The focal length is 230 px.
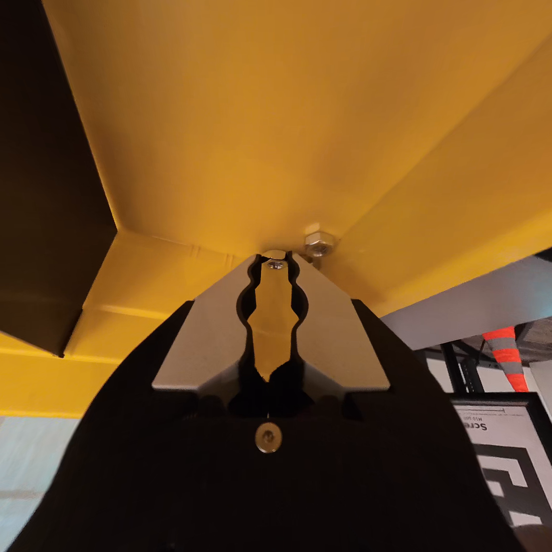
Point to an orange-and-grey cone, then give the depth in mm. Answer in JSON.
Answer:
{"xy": [504, 364], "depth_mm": 1223}

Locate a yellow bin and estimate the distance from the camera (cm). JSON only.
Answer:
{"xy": [268, 119], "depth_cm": 8.4}

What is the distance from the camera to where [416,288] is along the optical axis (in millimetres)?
90

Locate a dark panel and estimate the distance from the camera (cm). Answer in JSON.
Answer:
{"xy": [44, 179], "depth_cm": 7.7}

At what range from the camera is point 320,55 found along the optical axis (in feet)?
0.224

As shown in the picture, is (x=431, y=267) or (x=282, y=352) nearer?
(x=431, y=267)

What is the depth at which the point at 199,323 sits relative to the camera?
8.4 centimetres

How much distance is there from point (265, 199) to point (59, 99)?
0.079 meters

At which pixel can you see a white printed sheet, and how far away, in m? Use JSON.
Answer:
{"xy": [507, 433], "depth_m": 0.438}

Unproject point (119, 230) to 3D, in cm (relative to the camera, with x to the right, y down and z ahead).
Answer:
(-9.6, -2.8, 14.1)

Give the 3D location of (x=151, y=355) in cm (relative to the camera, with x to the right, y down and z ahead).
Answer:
(-3.9, 2.5, 7.3)

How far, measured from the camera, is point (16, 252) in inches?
2.87

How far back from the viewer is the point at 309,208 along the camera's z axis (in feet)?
0.389

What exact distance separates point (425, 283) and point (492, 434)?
0.598m

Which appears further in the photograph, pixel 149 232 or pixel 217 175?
pixel 149 232

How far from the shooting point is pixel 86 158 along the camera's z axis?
0.096 metres

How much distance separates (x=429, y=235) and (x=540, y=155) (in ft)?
0.106

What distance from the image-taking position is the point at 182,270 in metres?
0.143

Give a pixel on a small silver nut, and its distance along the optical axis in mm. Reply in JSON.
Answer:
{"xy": [275, 261], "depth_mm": 147}

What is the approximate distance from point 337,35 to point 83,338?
159 mm

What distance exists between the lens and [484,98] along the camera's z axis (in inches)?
2.94

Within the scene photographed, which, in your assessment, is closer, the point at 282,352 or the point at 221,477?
the point at 221,477
